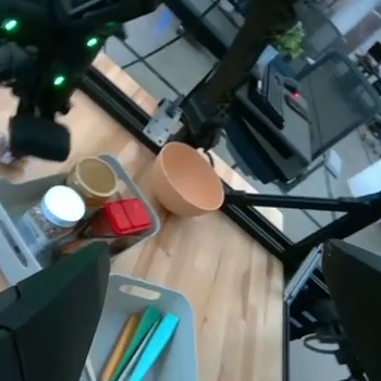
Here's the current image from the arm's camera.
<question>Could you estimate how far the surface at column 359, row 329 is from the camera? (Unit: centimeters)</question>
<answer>8.9cm</answer>
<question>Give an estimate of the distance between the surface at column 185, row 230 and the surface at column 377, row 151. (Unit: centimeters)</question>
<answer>482.3cm</answer>
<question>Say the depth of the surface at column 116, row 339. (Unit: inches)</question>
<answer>17.5in</answer>
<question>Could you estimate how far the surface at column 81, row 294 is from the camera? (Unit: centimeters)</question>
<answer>8.5cm</answer>
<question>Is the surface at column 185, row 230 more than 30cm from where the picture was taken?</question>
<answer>yes</answer>
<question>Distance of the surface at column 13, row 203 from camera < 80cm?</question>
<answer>yes</answer>
